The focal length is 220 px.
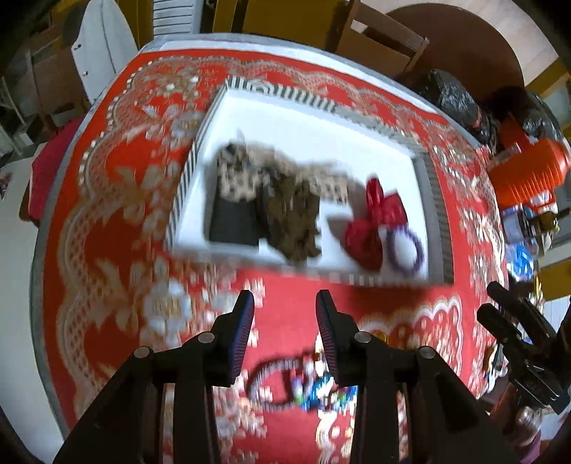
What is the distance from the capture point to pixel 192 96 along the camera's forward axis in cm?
23.6

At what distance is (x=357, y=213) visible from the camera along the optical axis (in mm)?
249

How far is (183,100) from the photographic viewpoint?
0.230m

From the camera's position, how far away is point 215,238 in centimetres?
17.9

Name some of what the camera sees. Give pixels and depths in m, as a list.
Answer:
- black card [234, 224]: 0.179 m

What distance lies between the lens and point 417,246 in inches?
10.34

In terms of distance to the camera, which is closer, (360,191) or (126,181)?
(126,181)

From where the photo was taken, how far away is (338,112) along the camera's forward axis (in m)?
0.264

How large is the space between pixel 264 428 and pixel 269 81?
17.89 inches

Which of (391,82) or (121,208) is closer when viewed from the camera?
(121,208)

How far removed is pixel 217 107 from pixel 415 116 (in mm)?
458

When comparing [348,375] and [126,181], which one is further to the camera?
[126,181]

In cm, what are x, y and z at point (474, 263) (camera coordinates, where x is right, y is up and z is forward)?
(37.6, -4.9, 31.6)

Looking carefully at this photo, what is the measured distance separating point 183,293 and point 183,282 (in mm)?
10

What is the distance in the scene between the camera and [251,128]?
9.45 inches

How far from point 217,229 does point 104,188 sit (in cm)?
14.8

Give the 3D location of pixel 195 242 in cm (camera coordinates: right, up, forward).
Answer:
(-8.3, -0.3, 18.8)

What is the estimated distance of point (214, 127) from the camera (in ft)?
0.735
